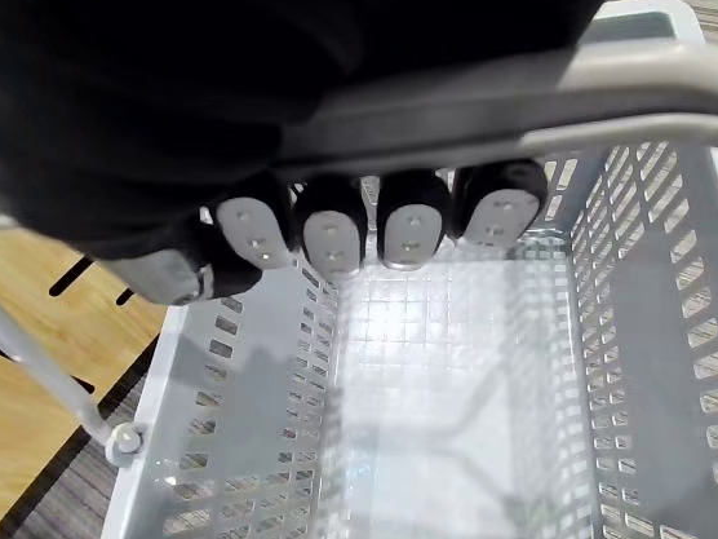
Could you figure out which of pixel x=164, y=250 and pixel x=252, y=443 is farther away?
Pixel x=252, y=443.

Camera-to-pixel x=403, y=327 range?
36.9 cm.

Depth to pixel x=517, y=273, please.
37.0 cm.

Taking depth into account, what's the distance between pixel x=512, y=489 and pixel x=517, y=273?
18.2 cm.

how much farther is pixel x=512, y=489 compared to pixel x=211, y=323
8.8 cm.

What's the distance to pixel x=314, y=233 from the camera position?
8.2 cm.

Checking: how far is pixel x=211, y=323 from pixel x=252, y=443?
9.1 cm.

